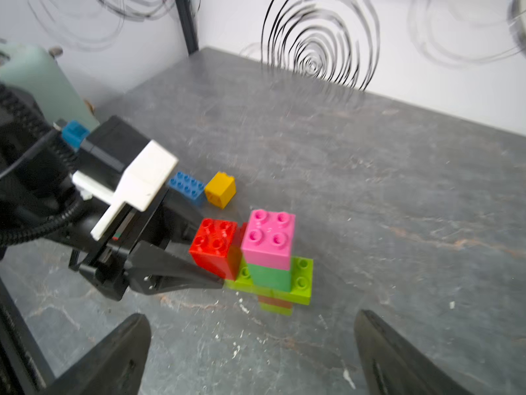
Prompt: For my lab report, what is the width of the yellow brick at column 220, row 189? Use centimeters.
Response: 4.3

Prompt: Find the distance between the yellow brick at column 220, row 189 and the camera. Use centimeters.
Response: 34.0

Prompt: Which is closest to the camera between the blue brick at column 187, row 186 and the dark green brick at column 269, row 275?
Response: dark green brick

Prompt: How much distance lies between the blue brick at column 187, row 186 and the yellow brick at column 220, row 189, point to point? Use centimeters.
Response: 5.7

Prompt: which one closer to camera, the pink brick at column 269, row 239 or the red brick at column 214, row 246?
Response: pink brick

